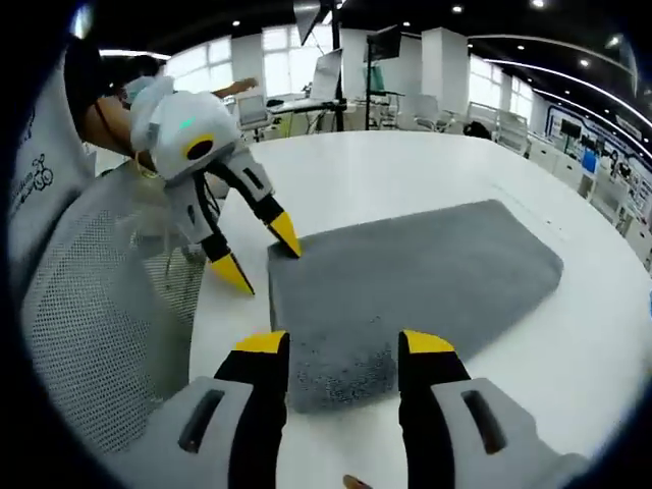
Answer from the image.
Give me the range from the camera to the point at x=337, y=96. 82.7 cm
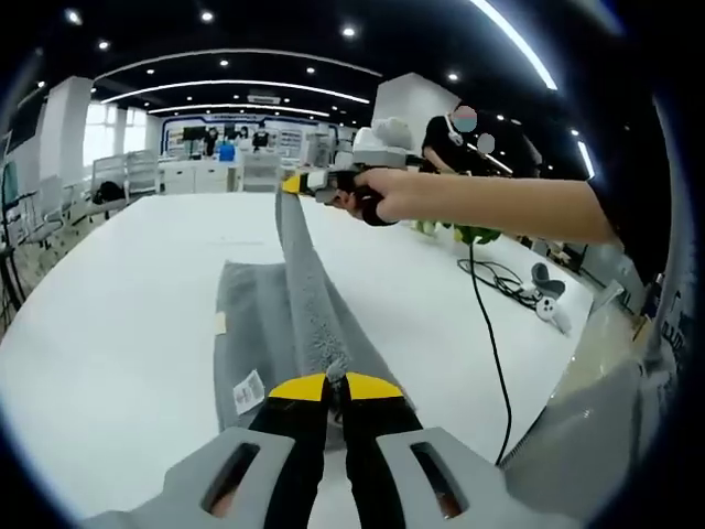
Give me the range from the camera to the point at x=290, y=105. 525.7 cm
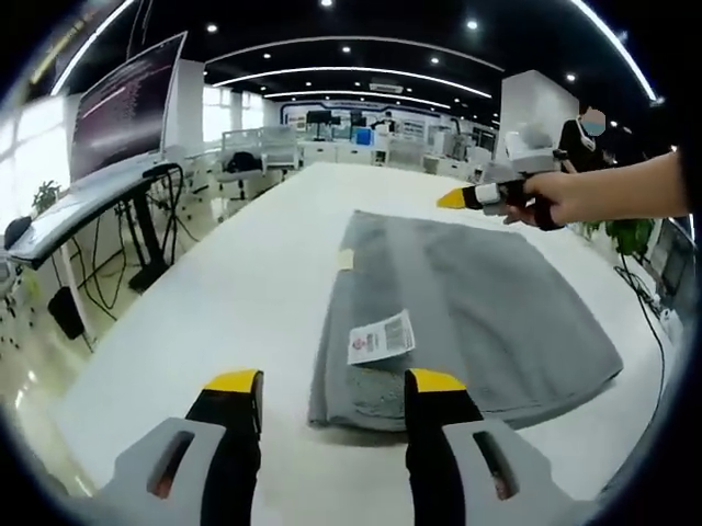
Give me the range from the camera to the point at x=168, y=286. 20.3 cm
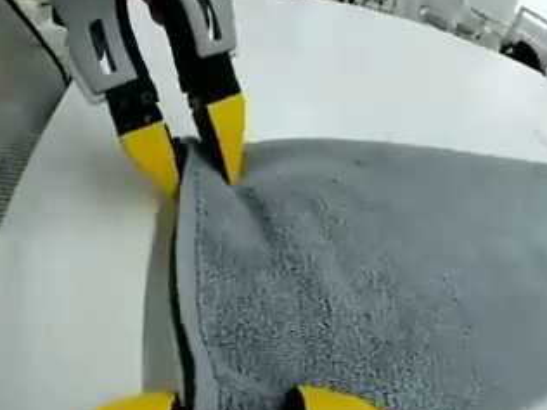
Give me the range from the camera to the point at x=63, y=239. 15.5 cm
